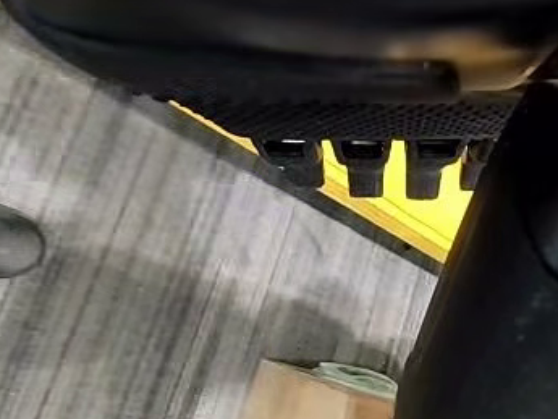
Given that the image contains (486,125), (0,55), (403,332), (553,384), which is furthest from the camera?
(403,332)

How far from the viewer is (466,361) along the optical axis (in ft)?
0.202

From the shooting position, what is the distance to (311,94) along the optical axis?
0.069 meters

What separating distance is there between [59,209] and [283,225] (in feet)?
0.826

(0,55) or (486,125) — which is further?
(0,55)

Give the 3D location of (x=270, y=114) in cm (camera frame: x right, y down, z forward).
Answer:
(-0.1, -1.7, 9.4)

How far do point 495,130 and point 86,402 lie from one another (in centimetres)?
61.4

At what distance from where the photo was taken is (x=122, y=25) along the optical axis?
62 millimetres

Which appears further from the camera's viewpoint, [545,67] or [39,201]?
[39,201]

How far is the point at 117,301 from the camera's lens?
607mm

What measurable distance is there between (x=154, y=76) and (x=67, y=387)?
1.967 feet

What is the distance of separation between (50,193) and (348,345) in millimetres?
427

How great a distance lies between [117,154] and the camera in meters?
0.606

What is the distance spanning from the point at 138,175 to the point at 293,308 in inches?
10.18

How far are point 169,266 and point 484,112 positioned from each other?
0.579 m

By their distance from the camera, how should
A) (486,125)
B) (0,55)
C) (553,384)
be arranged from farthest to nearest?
(0,55)
(486,125)
(553,384)

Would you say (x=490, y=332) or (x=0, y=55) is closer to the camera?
(x=490, y=332)

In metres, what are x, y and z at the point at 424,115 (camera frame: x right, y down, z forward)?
(0.025, -0.016, 0.083)

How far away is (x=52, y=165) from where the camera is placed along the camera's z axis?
0.585 meters

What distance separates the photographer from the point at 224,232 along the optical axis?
0.650 m

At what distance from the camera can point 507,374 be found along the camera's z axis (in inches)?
2.27

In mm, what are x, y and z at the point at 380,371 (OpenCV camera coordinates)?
(161, 260, 764)

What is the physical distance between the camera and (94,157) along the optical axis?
597mm
